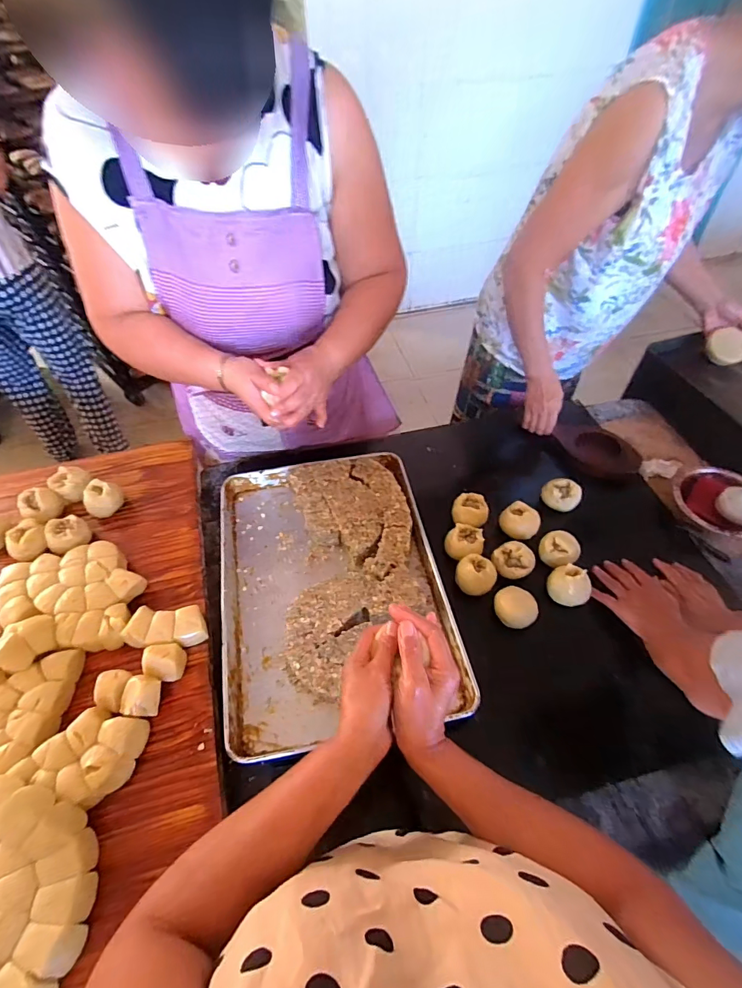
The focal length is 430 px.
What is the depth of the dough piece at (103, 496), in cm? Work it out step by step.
Edges: (82, 499), (125, 499)
Actual span: about 8.9 cm
Apparent span = 125 - 82 = 43 px
Depth = focal length * actual span / apparent span = 430 * 8.9 / 43 = 89.0 cm
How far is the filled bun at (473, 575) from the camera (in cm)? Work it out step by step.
Edges: (476, 553), (476, 597)
Actual span: about 8.3 cm
Apparent span = 597 - 553 = 44 px
Depth = focal length * actual span / apparent span = 430 * 8.3 / 44 = 81.1 cm
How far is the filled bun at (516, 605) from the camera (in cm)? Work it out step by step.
Edges: (493, 607), (538, 607)
Actual span: about 8.4 cm
Apparent span = 538 - 493 = 45 px
Depth = focal length * actual span / apparent span = 430 * 8.4 / 45 = 80.3 cm
